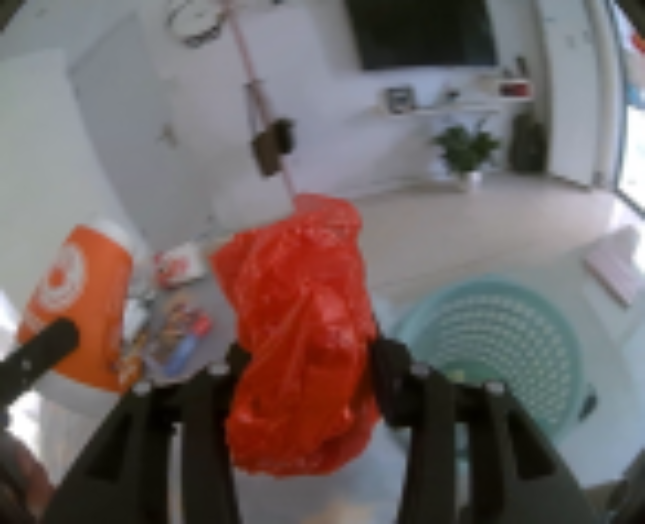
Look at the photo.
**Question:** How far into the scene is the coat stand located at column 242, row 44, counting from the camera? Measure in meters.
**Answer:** About 1.00 m from the camera.

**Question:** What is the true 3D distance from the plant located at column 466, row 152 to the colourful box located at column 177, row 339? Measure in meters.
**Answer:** Just about 1.72 m.

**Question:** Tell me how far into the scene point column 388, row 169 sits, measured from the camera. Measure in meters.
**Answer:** Roughly 1.75 m.

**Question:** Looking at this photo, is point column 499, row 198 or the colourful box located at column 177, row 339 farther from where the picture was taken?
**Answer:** It's point column 499, row 198.

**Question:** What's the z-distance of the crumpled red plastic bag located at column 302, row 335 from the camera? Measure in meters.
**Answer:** Looks like 0.07 m.

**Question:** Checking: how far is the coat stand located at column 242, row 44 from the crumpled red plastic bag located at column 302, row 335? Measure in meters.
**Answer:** It comes to 1.58 m.

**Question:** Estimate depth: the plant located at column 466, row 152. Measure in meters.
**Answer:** Roughly 1.36 m from the viewpoint.

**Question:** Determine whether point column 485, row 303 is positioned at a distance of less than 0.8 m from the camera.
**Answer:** Yes.

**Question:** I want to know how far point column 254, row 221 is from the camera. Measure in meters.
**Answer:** Close to 2.00 m.

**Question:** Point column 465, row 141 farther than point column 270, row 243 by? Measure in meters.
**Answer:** About 1.26 m further away.

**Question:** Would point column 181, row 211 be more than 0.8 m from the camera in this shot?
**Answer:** Yes.

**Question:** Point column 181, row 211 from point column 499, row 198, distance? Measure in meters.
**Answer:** That's roughly 2.42 m.

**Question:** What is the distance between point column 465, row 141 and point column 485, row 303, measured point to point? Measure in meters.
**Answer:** ~1.49 m

